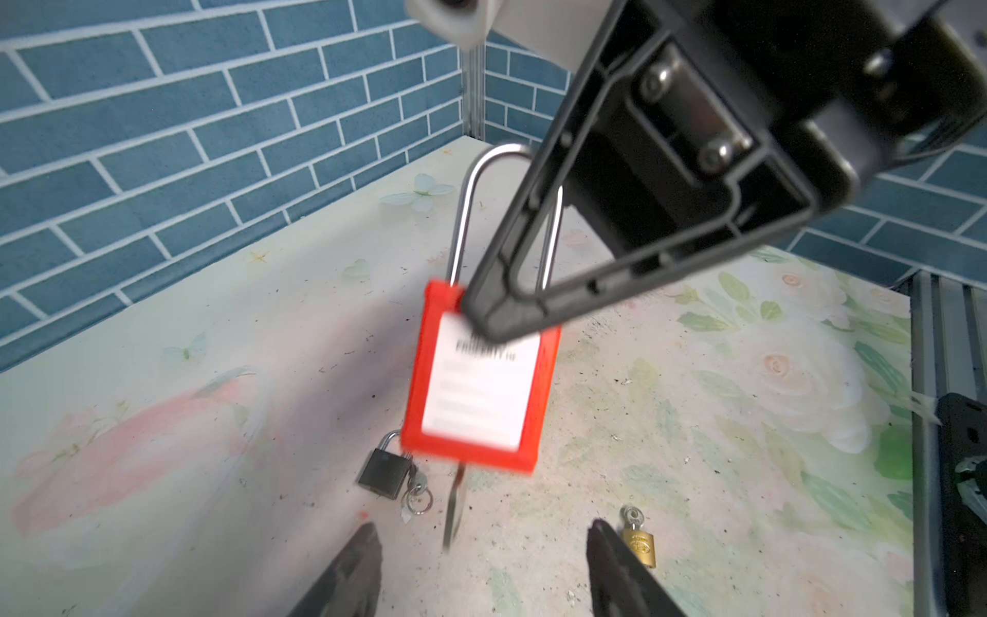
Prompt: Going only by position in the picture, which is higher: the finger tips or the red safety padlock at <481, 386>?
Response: The red safety padlock at <481, 386>

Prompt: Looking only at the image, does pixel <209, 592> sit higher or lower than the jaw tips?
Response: Lower

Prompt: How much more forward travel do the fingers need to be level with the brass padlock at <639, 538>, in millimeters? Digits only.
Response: 98

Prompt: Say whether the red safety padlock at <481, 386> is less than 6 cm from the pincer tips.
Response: Yes

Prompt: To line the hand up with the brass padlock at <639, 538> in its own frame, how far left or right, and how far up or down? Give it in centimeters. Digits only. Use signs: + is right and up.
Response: (+11.6, -14.3)

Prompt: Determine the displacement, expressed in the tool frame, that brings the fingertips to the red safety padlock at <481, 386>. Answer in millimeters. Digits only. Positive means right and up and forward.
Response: (+1, +36, +15)

